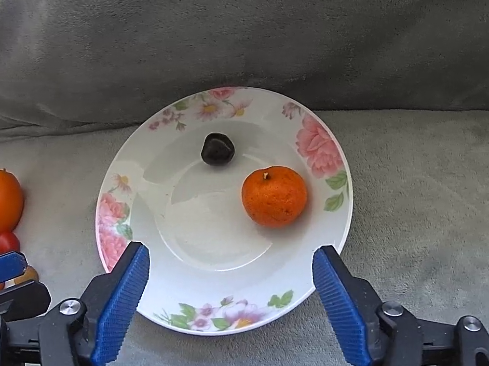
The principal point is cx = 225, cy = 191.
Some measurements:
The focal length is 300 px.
pos of the mandarin relative to cam, x right, y down, z forward, in cm Answer: [2.6, 1.4, 17.1]
